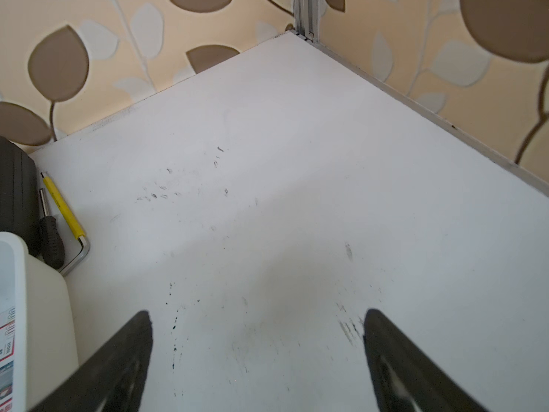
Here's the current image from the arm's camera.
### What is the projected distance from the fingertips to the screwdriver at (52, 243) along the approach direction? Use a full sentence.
Along the gripper's pointing direction, the screwdriver at (52, 243) lies ahead of the fingertips by 157 millimetres.

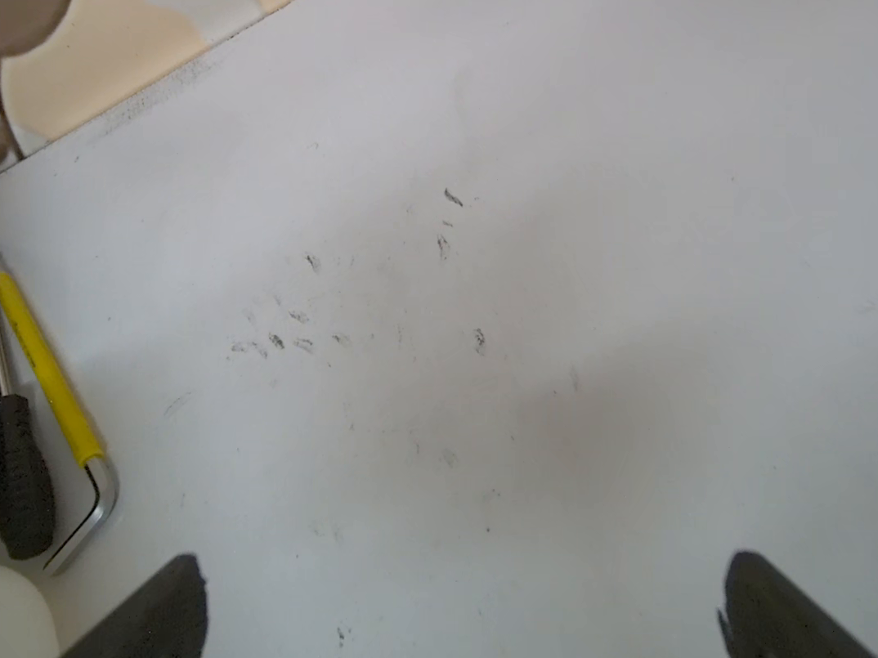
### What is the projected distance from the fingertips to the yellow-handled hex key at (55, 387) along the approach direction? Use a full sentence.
Along the gripper's pointing direction, the yellow-handled hex key at (55, 387) lies ahead of the fingertips by 139 millimetres.

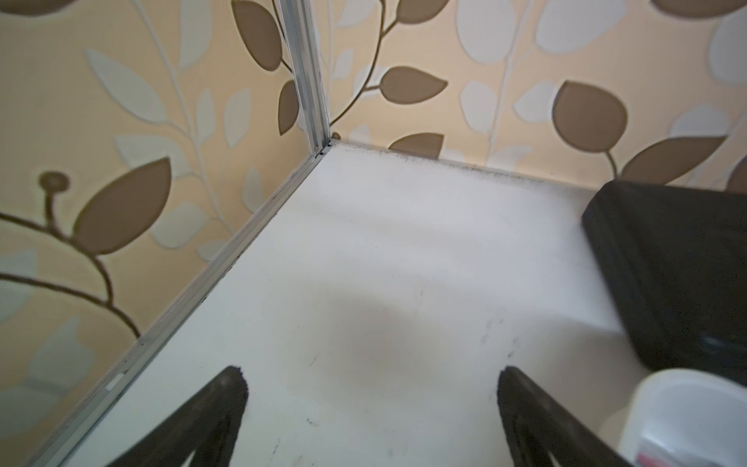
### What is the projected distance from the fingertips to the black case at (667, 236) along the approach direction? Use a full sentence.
Along the gripper's pointing direction, the black case at (667, 236) lies ahead of the fingertips by 155 millimetres.

